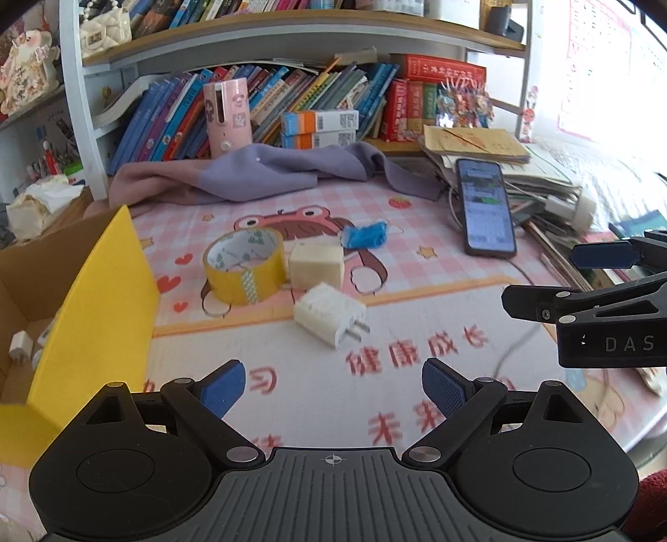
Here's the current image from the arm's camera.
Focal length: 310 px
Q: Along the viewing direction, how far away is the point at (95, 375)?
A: approx. 15.5 centimetres
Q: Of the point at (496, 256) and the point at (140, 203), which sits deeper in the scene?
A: the point at (140, 203)
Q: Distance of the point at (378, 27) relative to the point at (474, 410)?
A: approx. 70.1 centimetres
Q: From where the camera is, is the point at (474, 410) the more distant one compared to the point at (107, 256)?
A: no
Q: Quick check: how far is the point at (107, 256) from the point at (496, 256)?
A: approx. 42.9 centimetres
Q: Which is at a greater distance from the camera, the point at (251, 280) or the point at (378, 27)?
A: the point at (378, 27)
